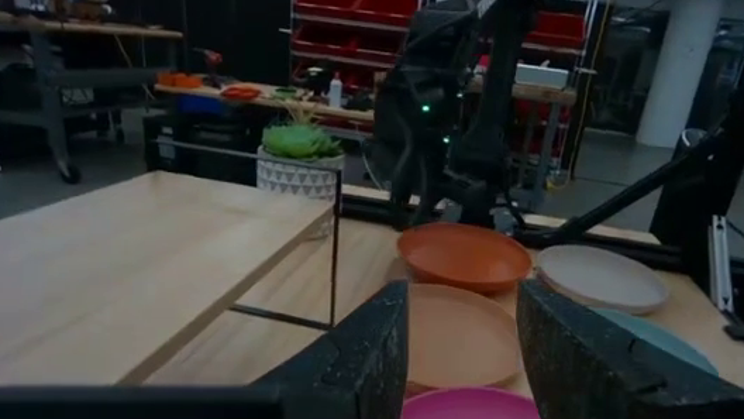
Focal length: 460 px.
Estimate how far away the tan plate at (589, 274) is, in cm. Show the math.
Actual size ≈ 19.2 cm
Opposite edges: (537, 265), (668, 292)
Size in the image = √((668 − 537)² + (292 − 265)²) = 134 px
Distance from the camera = focal length × actual size / size in the image = 460 × 19.2 / 134 = 65.9 cm
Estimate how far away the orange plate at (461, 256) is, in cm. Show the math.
Actual size ≈ 19.6 cm
Opposite edges: (397, 244), (530, 269)
Size in the image = √((530 − 397)² + (269 − 244)²) = 135 px
Distance from the camera = focal length × actual size / size in the image = 460 × 19.6 / 135 = 66.8 cm
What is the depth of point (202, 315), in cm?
25.3
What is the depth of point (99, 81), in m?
3.383
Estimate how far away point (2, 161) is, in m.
3.242
